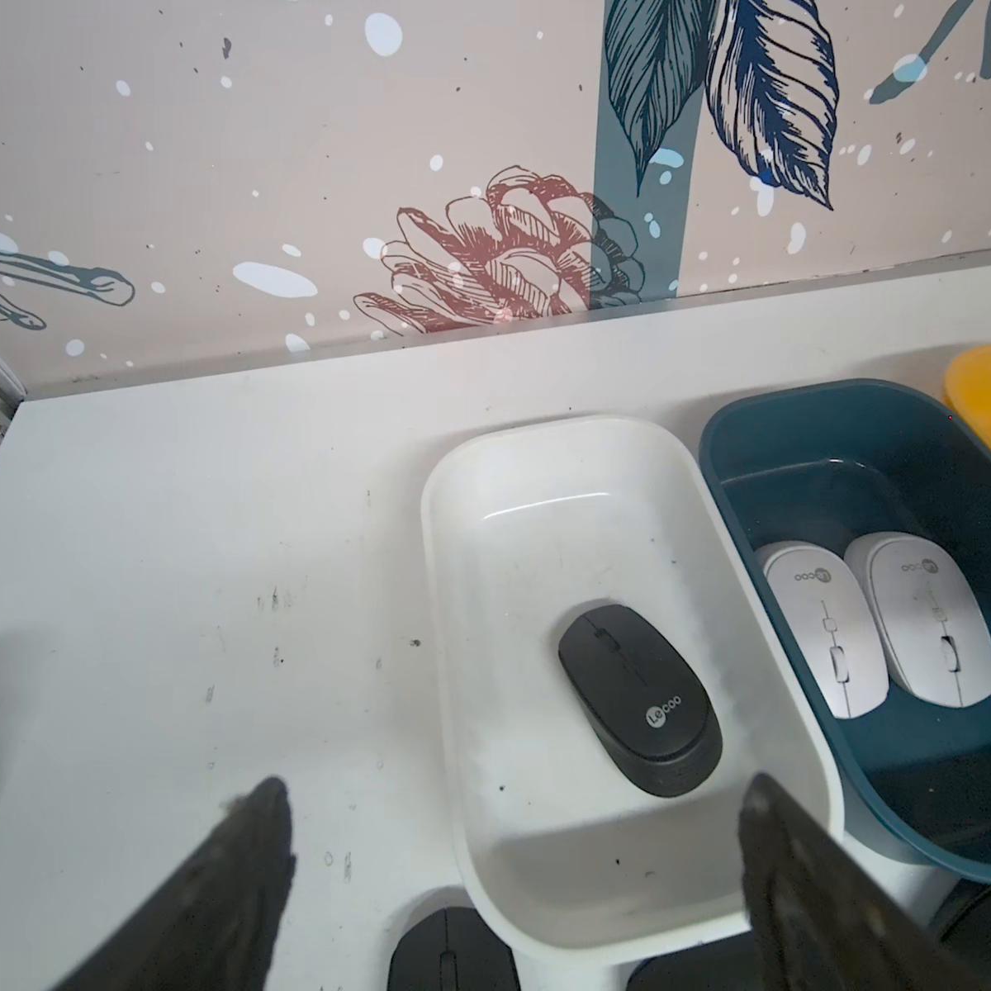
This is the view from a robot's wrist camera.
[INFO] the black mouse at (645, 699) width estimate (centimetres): 5.9
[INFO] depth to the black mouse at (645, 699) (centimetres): 28.3
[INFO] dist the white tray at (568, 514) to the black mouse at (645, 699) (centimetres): 13.4
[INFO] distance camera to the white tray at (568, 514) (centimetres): 38.4
